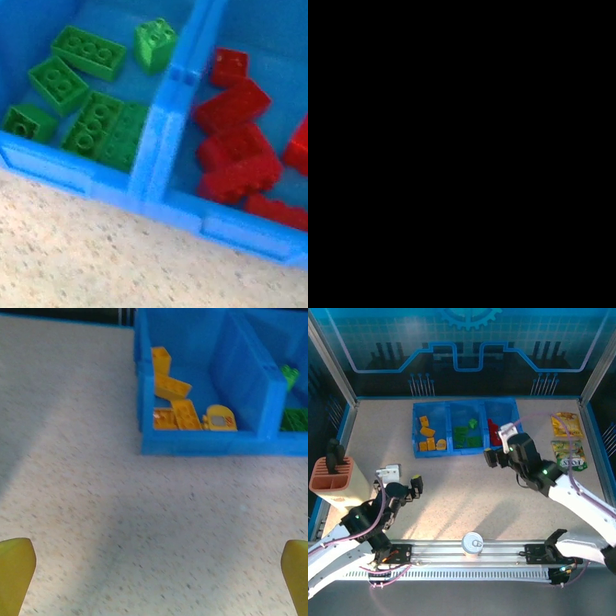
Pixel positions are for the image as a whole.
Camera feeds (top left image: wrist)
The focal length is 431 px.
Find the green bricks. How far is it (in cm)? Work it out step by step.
Pixel: (57, 82)
Opposite edges: (38, 65), (80, 106)
Size in the image = sqrt((80 - 38)^2 + (106 - 65)^2) = 59 px
Real size ≈ 5.4 cm
Distance from the camera = focal length * real size / size in the image = 431 * 5.4 / 59 = 39.4 cm
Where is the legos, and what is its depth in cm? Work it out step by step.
Pixel: (84, 88)
Opposite edges: (38, 65), (79, 106)
Size in the image = sqrt((79 - 38)^2 + (106 - 65)^2) = 58 px
Real size ≈ 5.4 cm
Distance from the camera = focal length * real size / size in the image = 431 * 5.4 / 58 = 40.1 cm
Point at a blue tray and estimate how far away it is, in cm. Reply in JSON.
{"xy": [276, 241], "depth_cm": 29.0}
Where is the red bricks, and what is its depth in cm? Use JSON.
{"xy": [244, 106], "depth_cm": 38.0}
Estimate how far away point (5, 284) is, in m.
0.308
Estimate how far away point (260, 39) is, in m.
0.426
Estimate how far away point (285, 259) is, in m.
0.300
